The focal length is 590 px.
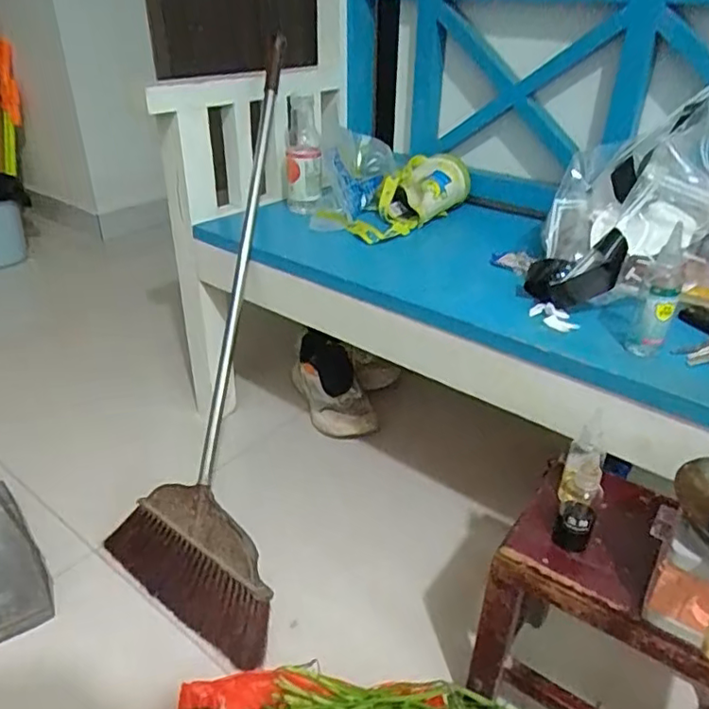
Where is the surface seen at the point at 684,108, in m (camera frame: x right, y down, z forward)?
(0.409, -0.305, 0.735)

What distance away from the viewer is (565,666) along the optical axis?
81.2 centimetres

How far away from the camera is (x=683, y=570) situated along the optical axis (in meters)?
0.48

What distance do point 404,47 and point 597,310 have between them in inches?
26.99

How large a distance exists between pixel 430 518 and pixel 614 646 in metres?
0.34

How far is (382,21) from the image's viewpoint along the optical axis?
1150 millimetres

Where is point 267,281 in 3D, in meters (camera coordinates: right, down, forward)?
(-0.134, -0.112, 0.910)

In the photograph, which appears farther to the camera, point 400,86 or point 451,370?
point 400,86

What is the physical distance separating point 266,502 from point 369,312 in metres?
0.49

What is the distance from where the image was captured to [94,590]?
2.863ft

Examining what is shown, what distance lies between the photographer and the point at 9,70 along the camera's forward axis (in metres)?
1.45

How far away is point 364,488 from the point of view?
1.10m

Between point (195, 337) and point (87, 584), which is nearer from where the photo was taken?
point (87, 584)

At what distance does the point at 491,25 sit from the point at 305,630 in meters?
1.14

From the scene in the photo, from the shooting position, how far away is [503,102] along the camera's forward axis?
102.5 cm

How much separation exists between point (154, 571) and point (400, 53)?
0.99m

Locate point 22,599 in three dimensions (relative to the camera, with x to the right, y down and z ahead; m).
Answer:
(-0.475, 0.350, 0.848)

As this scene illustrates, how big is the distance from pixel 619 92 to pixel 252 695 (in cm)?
99.1

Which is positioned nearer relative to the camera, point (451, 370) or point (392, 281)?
point (451, 370)

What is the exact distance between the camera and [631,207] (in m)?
0.71

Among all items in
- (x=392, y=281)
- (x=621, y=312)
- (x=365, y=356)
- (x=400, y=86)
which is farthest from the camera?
(x=365, y=356)

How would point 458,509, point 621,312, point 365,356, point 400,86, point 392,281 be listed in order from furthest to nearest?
1. point 365,356
2. point 400,86
3. point 458,509
4. point 392,281
5. point 621,312

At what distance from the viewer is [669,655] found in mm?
518
